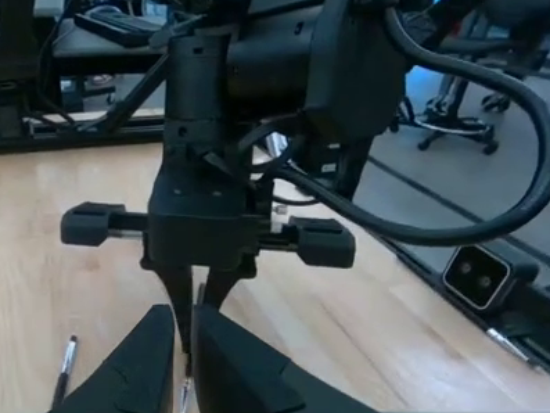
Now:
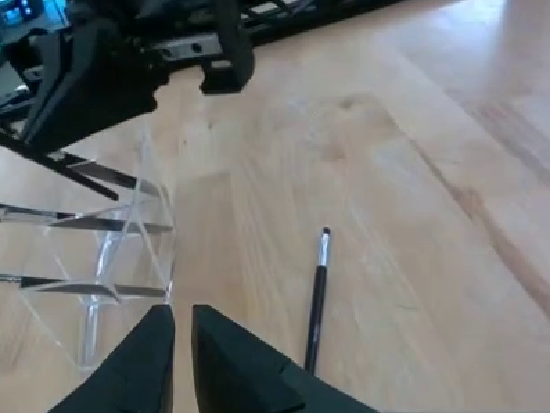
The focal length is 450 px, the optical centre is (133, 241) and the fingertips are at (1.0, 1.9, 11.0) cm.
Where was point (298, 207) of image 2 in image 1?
[54, 312]
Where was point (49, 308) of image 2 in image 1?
out of view
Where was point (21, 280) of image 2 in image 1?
out of view
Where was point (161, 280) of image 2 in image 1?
out of view
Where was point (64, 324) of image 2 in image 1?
out of view
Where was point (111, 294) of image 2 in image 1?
out of view
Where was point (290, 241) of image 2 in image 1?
[40, 346]
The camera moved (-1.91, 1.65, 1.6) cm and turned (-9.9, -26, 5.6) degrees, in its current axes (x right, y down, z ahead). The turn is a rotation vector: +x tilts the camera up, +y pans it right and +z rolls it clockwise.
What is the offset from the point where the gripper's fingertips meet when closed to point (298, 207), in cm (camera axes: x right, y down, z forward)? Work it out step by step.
Same point in image 1: (54, 312)
Lens distortion: small
Corrected for the turn = (54, 312) rotated by (9.9, 26, -5.6) degrees = (266, 230)
Disparity in x = 266 − 298 = -32 px
Pixels from centre = 266 − 133 = 133 px
Depth = (focal length × move right − pixels from centre × move ahead) ÷ disparity = (450 × (-1.91) − 133 × 1.6) ÷ (-32) = (-859.5 − 212.8) ÷ (-32) = -1072.3 ÷ (-32) = 33.5 cm
Right of the camera = (x − centre x) × depth ÷ focal length = (298 − 133) × 33.5 ÷ 450 = 12.3 cm
Down from the camera = (y − centre y) × depth ÷ focal length = (207 − 241) × 33.5 ÷ 450 = -2.5 cm
From the fingertips = (right, down, depth) − fingertips = (12.3, -2.5, 33.5) − (1.0, 1.9, 11.0) = (11.3, -4.4, 22.5) cm
Is that point where the fingertips would close? no
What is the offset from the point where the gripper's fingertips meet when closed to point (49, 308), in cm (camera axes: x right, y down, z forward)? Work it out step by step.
Same point in image 1: out of view, so can't triangulate
Estimated depth ≈ 33.7 cm
Right of the camera = (x − centre x) × depth ÷ focal length = (49 − 133) × 33.7 ÷ 450 = -6.3 cm
Down from the camera = (y − centre y) × depth ÷ focal length = (308 − 241) × 33.7 ÷ 450 = 5.0 cm
From the fingertips = (right, down, depth) − fingertips = (-6.3, 5.0, 33.7) − (1.0, 1.9, 11.0) = (-7.3, 3.1, 22.7) cm
Is that point where the fingertips would close? no
